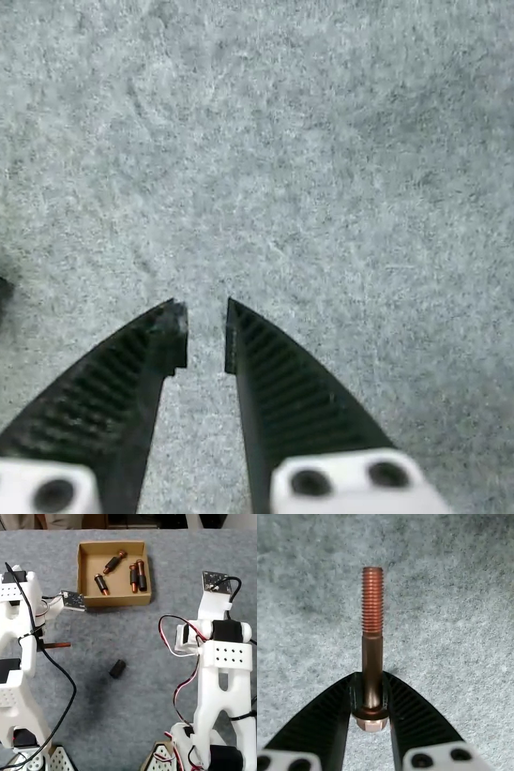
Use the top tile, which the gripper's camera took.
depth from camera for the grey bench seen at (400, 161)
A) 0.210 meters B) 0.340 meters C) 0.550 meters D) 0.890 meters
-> A) 0.210 meters
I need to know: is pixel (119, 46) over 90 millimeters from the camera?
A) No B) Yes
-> B) Yes
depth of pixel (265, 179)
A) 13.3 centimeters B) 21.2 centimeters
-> B) 21.2 centimeters
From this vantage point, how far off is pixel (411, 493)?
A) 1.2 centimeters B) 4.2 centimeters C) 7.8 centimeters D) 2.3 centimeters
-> C) 7.8 centimeters
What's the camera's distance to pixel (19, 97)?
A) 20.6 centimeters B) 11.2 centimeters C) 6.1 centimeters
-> A) 20.6 centimeters
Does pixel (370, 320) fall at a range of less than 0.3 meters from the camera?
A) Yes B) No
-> A) Yes
